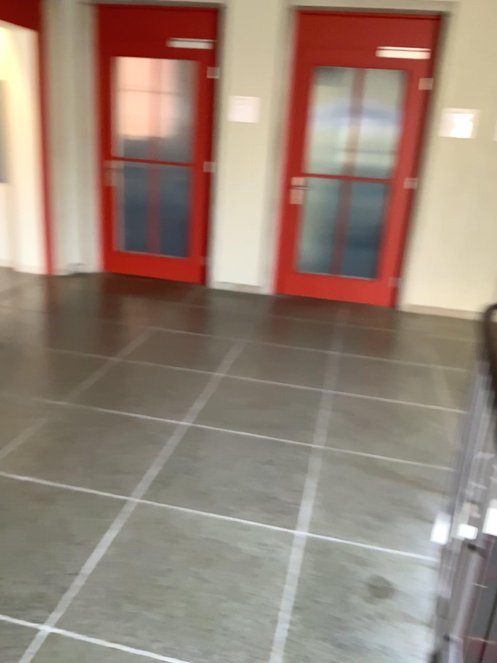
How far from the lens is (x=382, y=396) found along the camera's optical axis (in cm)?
350

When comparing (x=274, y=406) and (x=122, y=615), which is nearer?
(x=122, y=615)

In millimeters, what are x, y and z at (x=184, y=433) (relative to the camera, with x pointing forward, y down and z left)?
(2901, 510, 318)

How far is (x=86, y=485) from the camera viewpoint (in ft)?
7.97

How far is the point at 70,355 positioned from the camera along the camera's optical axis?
3.74 m

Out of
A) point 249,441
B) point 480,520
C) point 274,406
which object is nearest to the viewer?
point 480,520

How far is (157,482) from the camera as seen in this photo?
248 cm

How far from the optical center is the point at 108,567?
6.57 ft

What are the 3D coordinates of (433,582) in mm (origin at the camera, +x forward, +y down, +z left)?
(2038, 881, -650)

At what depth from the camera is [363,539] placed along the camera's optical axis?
2.23 meters

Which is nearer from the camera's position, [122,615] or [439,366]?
[122,615]

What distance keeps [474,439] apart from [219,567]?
1.01m

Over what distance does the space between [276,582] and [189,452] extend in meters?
0.88

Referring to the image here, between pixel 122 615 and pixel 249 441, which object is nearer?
pixel 122 615

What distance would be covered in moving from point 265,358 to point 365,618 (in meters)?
2.20

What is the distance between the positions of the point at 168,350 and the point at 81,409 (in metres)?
0.98

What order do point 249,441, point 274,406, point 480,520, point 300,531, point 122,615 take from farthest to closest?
1. point 274,406
2. point 249,441
3. point 300,531
4. point 122,615
5. point 480,520

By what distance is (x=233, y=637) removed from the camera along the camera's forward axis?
177cm

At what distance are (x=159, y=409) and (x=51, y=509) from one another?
948 mm

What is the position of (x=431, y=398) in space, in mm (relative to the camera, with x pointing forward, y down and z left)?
(3514, 406, -1102)

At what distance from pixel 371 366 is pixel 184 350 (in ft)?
4.17

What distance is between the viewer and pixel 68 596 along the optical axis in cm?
187

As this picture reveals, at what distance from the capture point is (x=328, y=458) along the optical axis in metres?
2.79
